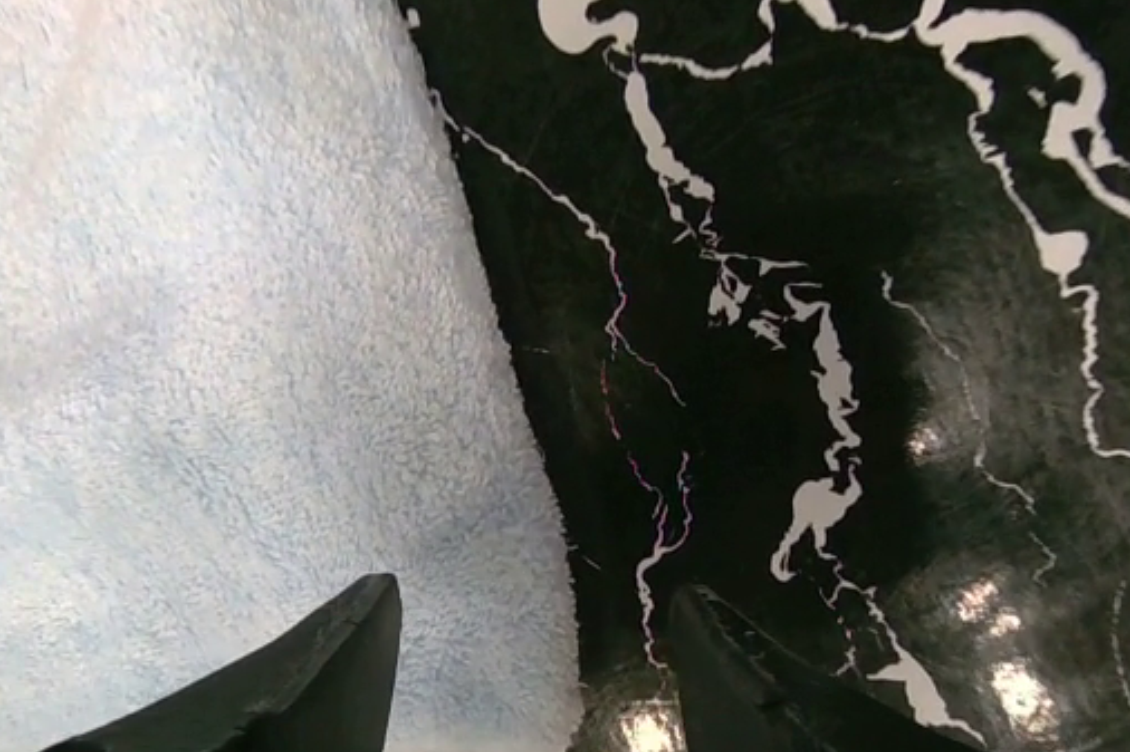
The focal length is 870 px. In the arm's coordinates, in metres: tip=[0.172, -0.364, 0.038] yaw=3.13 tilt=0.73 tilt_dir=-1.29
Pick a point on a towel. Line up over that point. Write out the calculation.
Towel: at (173, 373)
Where the gripper would land: (545, 599)
Offset right in the image ≈ -0.070 m
Offset up in the image ≈ 0.039 m
Image right, in the arm's axes = (cos(yaw), sin(yaw)) = (cos(3.13), sin(3.13)) = (-1.000, 0.012)
Image up, in the arm's axes = (-sin(yaw), cos(yaw)) = (-0.012, -1.000)
Move = offset right × image right + offset up × image up = -0.070 × (-1.000, 0.012) + 0.039 × (-0.012, -1.000) = (0.070, -0.040) m
Target = tip + move = (0.172, -0.364) + (0.070, -0.040) = (0.242, -0.404) m
Length of the move = √(0.070² + (-0.040)²) = 0.081 m
Lined up to begin with (within 0.02 m)? 0.081 ≥ 0.02, so no
